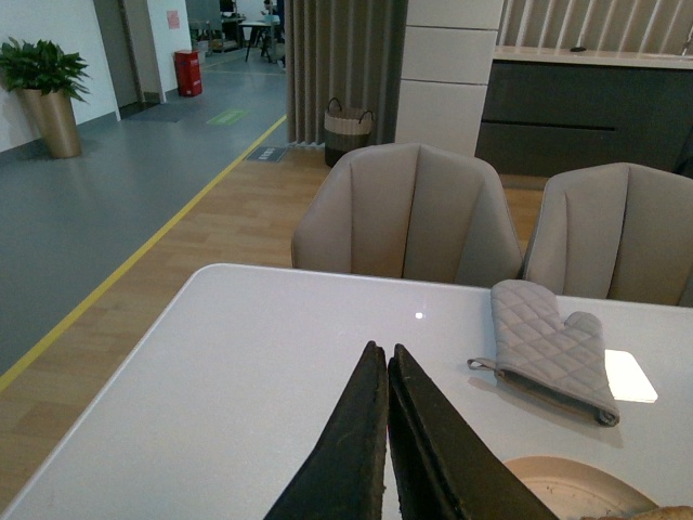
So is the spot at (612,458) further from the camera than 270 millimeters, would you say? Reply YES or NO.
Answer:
YES.
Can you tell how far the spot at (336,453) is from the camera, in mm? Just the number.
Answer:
66
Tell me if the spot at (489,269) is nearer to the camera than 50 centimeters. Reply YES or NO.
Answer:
NO.
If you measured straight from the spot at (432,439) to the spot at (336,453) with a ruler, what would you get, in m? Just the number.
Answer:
0.016
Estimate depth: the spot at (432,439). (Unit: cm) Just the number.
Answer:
6.9
